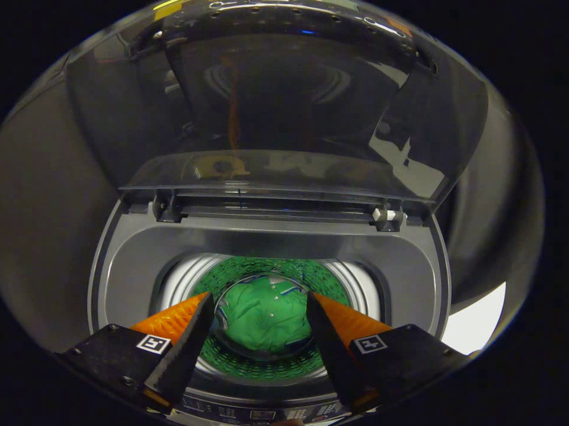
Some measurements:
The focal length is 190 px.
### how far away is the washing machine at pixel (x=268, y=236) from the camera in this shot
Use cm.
approx. 18.3 cm

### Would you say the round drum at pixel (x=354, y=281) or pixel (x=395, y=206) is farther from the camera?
the round drum at pixel (x=354, y=281)

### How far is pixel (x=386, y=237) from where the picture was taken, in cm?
approx. 17.9 cm

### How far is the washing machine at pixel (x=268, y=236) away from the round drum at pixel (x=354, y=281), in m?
approx. 0.134 m

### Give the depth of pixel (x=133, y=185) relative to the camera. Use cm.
approx. 16.3 cm

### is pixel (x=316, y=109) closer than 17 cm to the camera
yes

